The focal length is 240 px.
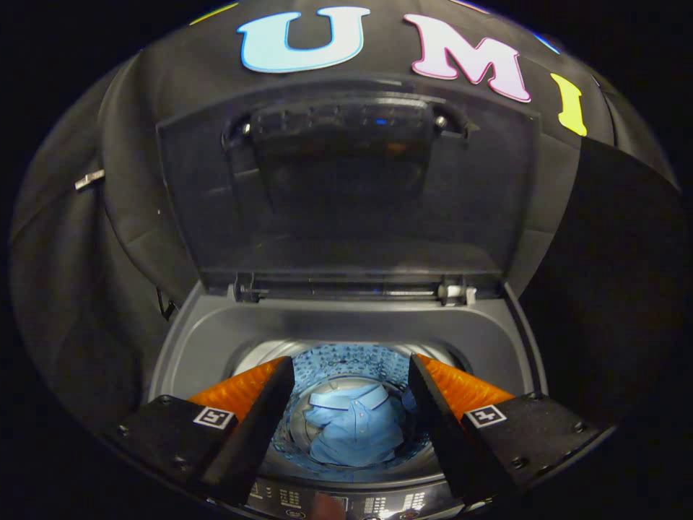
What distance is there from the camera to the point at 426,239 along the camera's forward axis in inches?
8.05

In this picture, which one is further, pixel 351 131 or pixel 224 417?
pixel 351 131

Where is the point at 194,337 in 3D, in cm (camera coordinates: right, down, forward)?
(-15.8, 9.0, 19.6)

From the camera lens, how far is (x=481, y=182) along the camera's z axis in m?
0.17

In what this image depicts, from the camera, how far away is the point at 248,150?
0.16 metres

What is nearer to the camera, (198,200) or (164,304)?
(198,200)

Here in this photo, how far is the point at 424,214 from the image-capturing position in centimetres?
19.1

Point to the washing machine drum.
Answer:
(348, 360)

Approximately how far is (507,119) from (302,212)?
21.2cm

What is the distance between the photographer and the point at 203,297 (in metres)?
0.23

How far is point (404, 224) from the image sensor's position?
0.650 ft

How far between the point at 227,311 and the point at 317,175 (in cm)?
18.1

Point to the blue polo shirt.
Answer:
[354,426]

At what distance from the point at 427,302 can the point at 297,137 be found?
20.9 centimetres

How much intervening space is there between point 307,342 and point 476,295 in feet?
0.67

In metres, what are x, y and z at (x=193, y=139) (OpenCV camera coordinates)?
(-0.135, -0.123, 0.147)

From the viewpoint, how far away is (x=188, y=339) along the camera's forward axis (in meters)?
0.19

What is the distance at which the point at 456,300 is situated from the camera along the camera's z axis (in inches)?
8.74

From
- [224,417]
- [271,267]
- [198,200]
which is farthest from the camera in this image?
[271,267]
